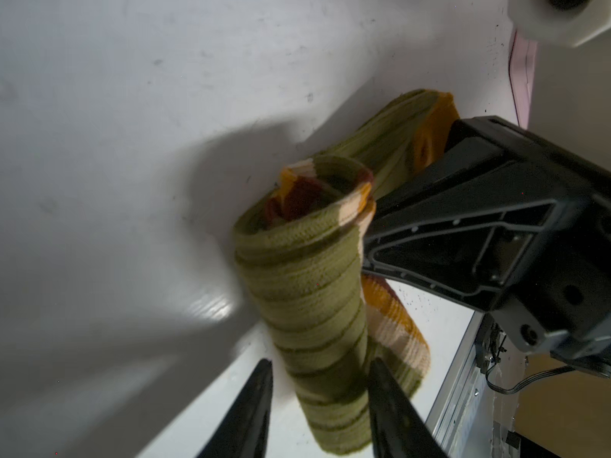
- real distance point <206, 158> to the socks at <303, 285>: 1.9 inches
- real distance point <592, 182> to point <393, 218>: 2.9 inches
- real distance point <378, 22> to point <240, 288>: 5.4 inches
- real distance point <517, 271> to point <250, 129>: 4.7 inches
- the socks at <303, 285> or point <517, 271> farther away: Point <517, 271>
